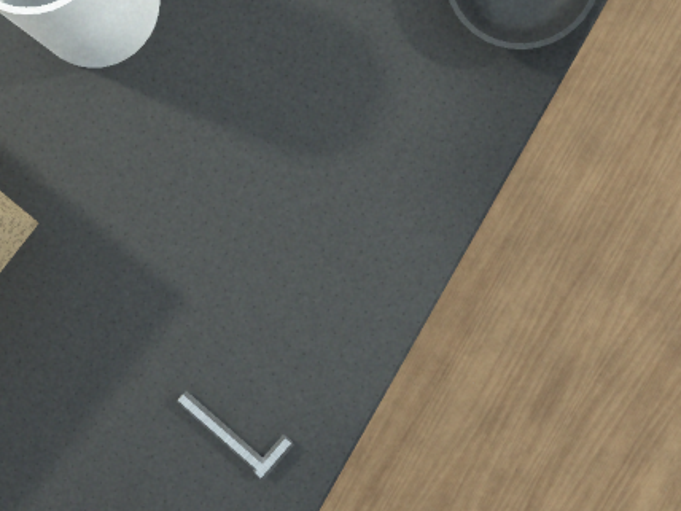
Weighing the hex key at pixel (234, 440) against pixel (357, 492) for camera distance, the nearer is the hex key at pixel (234, 440).
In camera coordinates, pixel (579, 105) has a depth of 114.5 cm.
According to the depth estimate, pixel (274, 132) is 51.1 cm from the camera.
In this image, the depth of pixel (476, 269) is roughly 114.2 cm.
